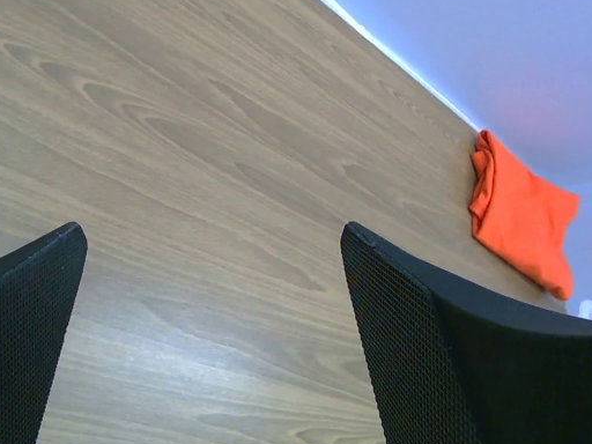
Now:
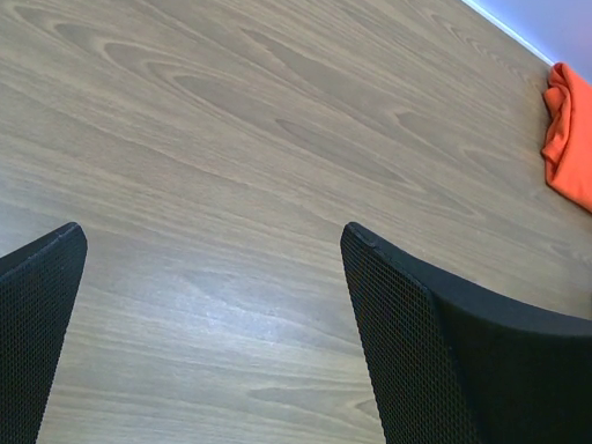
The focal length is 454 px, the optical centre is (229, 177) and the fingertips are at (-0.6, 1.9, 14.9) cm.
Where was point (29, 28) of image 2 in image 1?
[16, 64]
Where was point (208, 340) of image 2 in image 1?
[163, 365]
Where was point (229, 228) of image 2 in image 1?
[188, 260]
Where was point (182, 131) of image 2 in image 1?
[150, 168]
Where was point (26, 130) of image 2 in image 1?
[5, 156]
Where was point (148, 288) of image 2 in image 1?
[109, 312]
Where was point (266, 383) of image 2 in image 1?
[215, 408]
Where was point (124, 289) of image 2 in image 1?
[86, 312]
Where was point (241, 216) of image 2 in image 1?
[199, 250]
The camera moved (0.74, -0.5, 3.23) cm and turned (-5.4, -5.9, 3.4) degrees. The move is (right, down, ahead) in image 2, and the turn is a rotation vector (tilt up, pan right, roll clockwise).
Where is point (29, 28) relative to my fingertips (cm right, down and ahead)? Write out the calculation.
Same point in image 1: (16, 64)
Lens distortion: small
With the camera's turn undone = (16, 64) rotated by (5.4, 5.9, -3.4) degrees = (58, 35)
Parallax in x = 58 - 29 = 29 px
Pixels from centre = 58 - 229 = -171 px
Depth = (focal length * move right - pixels from centre * move ahead) / parallax = (454 * 0.74 - (-171) * 3.23) / 29 = (335.96 - (-552.33)) / 29 = 888.29 / 29 = 30.6 cm
Right of the camera: about -13.6 cm
Down from the camera: about -10.2 cm
From the fingertips = (right, down, depth) - fingertips = (-13.6, -10.2, 30.6) - (-0.6, 1.9, 14.9) = (-13.0, -12.1, 15.7) cm
Would the fingertips close on that exact spot? no
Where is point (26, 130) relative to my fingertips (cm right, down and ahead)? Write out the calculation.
Same point in image 1: (5, 156)
Lens distortion: small
With the camera's turn undone = (5, 156) rotated by (5.4, 5.9, -3.4) degrees = (57, 126)
Parallax in x = 57 - 26 = 31 px
Pixels from centre = 57 - 229 = -172 px
Depth = (focal length * move right - pixels from centre * move ahead) / parallax = (454 * 0.74 - (-172) * 3.23) / 31 = (335.96 - (-555.56)) / 31 = 891.52 / 31 = 28.8 cm
Right of the camera: about -13.0 cm
Down from the camera: about -3.1 cm
From the fingertips = (right, down, depth) - fingertips = (-13.0, -3.1, 28.8) - (-0.6, 1.9, 14.9) = (-12.4, -5.0, 13.9) cm
Would the fingertips close on that exact spot? no
